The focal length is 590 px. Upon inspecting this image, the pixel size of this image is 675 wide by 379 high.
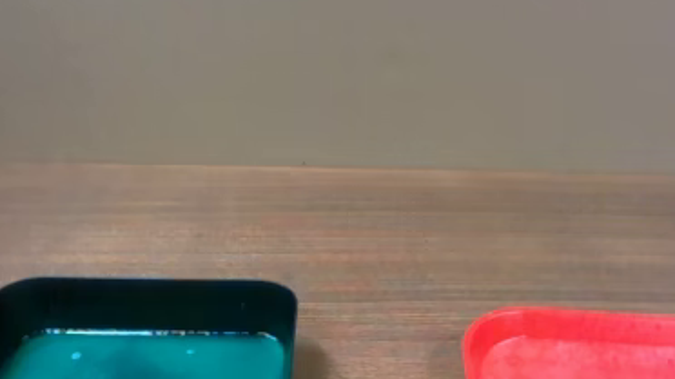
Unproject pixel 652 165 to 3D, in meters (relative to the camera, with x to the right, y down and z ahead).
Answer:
(0.327, -0.024, 0.622)

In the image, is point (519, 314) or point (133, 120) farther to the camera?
point (133, 120)

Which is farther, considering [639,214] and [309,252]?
[639,214]

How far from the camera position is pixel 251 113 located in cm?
60.7

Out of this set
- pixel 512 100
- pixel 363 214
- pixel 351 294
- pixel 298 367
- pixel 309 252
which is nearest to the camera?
pixel 298 367

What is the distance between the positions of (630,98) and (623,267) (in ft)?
0.691

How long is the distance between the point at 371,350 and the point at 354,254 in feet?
0.379

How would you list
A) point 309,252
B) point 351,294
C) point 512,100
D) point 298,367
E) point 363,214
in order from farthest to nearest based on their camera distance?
point 512,100, point 363,214, point 309,252, point 351,294, point 298,367

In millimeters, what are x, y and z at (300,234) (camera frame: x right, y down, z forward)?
(-32, 39, 495)

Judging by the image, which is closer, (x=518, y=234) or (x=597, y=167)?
(x=518, y=234)

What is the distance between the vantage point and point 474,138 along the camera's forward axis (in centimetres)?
61.4

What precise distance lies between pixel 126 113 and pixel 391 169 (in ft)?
0.920

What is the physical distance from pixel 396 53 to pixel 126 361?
377 mm

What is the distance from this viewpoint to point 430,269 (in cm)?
45.1

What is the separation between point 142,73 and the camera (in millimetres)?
591

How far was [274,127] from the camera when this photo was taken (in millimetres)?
613

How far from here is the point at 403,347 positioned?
1.210 feet

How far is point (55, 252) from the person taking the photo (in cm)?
46.6

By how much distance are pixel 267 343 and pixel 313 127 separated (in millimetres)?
297

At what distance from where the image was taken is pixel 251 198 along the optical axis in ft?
1.834

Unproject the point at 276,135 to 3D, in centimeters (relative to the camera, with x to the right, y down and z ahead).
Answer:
(-6.4, -5.6, 61.6)

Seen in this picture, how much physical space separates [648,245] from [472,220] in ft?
0.467

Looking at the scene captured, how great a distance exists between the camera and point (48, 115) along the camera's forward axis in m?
0.611
